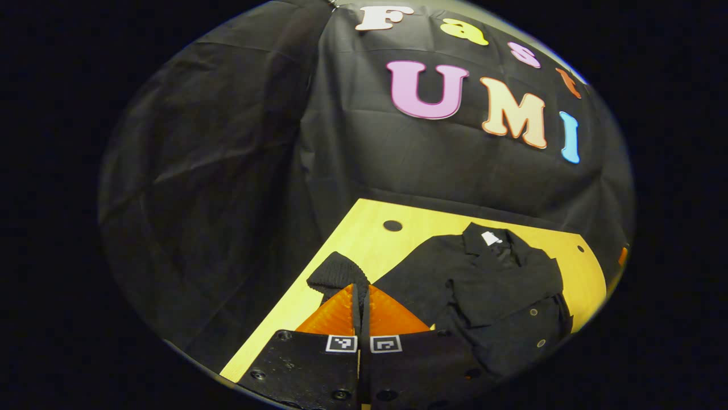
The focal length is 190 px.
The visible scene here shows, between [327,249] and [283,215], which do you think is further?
[283,215]

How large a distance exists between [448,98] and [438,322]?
0.753m

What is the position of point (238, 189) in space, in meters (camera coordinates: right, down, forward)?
(-0.319, -0.049, 0.375)

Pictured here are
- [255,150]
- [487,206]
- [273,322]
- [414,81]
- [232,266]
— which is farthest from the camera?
[487,206]

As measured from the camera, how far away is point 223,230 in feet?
1.086

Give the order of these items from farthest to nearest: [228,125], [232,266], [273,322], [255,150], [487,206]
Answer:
[487,206] > [255,150] > [232,266] > [228,125] > [273,322]

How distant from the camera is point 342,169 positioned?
771 mm

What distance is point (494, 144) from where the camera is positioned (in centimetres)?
52.1

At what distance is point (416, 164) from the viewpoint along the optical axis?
665 mm

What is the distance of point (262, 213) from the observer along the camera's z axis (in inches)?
19.29

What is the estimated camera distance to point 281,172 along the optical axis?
1.912ft

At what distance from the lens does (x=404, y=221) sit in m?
0.482

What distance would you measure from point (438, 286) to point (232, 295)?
1.619 ft

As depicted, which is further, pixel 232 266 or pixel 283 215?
pixel 283 215

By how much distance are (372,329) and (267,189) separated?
541mm

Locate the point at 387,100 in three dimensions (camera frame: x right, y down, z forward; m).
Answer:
(0.092, -0.469, 0.583)

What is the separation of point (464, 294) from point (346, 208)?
69.5 cm

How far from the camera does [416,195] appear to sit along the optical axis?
2.350 feet

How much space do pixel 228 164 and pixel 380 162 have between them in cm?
55.1

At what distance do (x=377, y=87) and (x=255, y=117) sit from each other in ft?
1.570

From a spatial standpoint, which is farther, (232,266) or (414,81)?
(414,81)

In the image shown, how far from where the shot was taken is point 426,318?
0.211 meters

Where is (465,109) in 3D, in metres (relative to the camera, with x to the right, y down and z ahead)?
(0.381, -0.414, 0.502)
